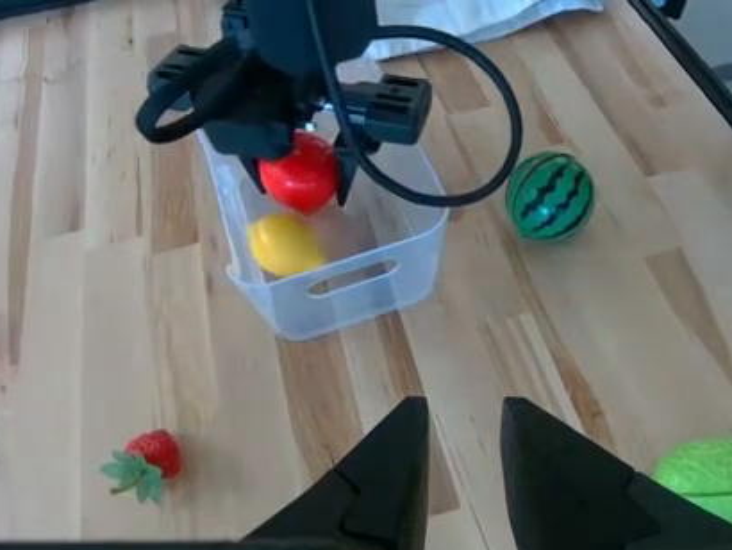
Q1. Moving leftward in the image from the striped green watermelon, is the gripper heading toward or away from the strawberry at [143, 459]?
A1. Toward.

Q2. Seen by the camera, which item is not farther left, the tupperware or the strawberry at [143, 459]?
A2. The tupperware.

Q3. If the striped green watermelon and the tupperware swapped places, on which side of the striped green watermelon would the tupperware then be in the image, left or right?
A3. Right.

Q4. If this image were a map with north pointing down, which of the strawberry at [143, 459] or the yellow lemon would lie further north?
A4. The strawberry.

